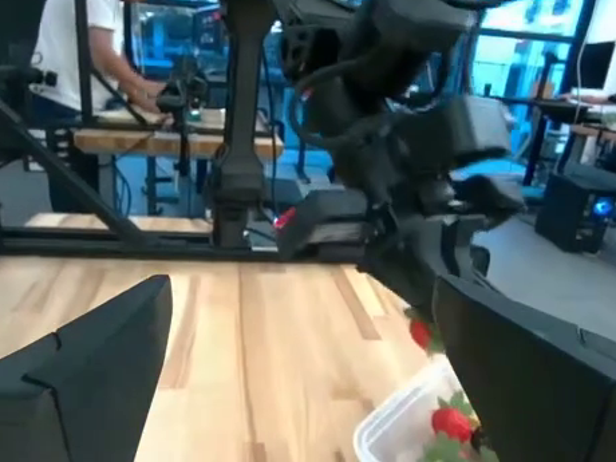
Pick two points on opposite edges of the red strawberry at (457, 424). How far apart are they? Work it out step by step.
Actual size: about 3.2 cm
Edges: (433, 416), (472, 430)
Size in the image = sqrt((472 - 433)^2 + (430 - 416)^2) = 41 px
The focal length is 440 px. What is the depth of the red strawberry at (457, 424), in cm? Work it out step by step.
Distance from the camera = focal length * actual size / size in the image = 440 * 3.2 / 41 = 34.3 cm
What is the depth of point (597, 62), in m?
3.451
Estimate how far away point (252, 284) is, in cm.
62.2
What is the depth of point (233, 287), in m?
0.614
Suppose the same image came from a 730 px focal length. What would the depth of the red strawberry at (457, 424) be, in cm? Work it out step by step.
Distance from the camera = focal length * actual size / size in the image = 730 * 3.2 / 41 = 57.0 cm
